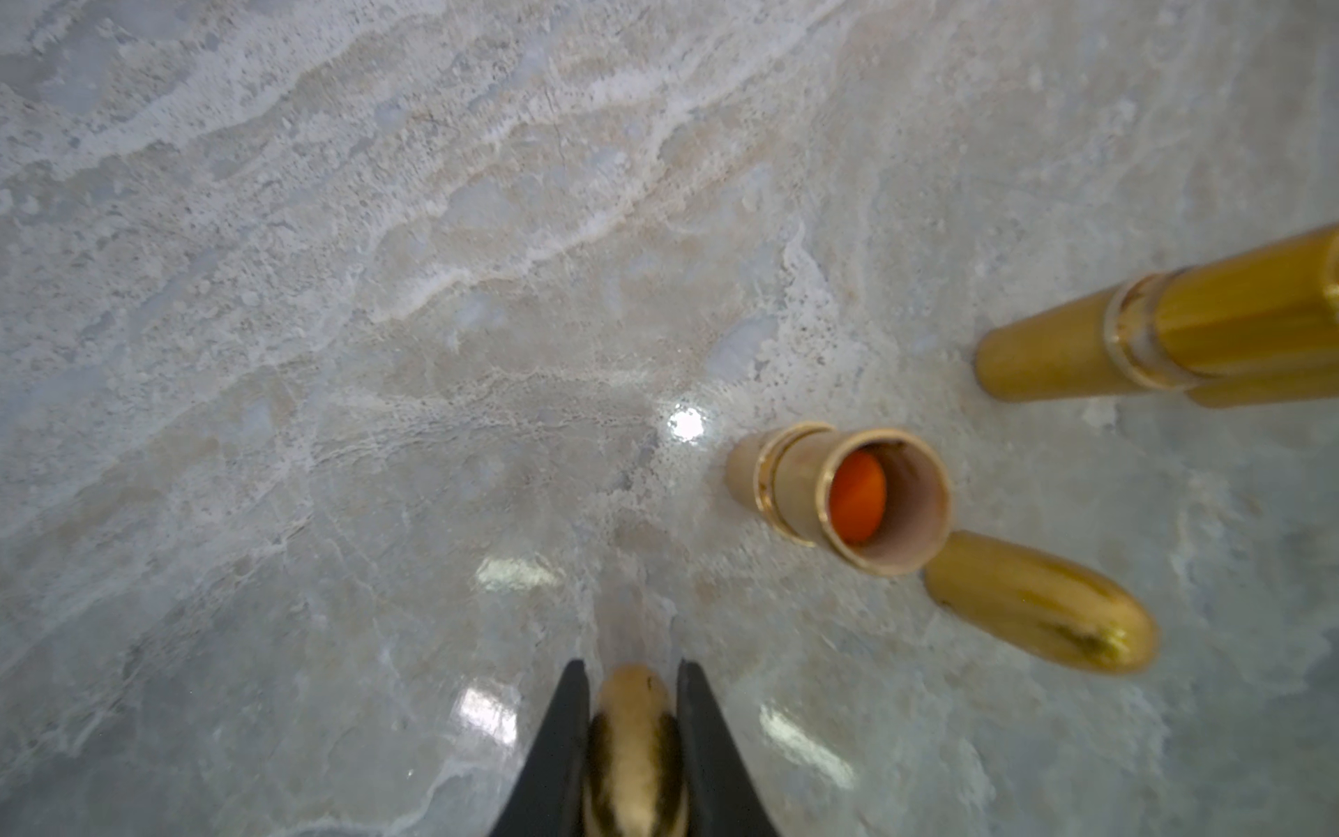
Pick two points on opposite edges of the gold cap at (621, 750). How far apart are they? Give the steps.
True size ≈ 1.4 cm
Opposite edges: (588, 750), (681, 750)
Apparent size = 681 − 588 = 93 px
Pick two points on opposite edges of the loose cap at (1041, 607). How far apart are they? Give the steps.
True size ≈ 1.8 cm
Opposite edges: (1025, 650), (1060, 558)
Apparent size = √((1060 − 1025)² + (650 − 558)²) = 98 px
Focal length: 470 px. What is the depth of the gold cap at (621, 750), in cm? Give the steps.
Depth = focal length × true size ÷ apparent size = 470 × 1.4 ÷ 93 = 7.1 cm
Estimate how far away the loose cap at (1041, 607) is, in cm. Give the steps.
Depth = focal length × true size ÷ apparent size = 470 × 1.8 ÷ 98 = 8.6 cm
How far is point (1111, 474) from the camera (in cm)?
11.4
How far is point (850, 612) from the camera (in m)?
0.112
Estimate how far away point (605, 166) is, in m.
0.119
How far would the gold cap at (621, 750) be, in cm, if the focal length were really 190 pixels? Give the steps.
Depth = focal length × true size ÷ apparent size = 190 × 1.4 ÷ 93 = 2.9 cm
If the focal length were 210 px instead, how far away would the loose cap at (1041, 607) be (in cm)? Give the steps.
Depth = focal length × true size ÷ apparent size = 210 × 1.8 ÷ 98 = 3.9 cm
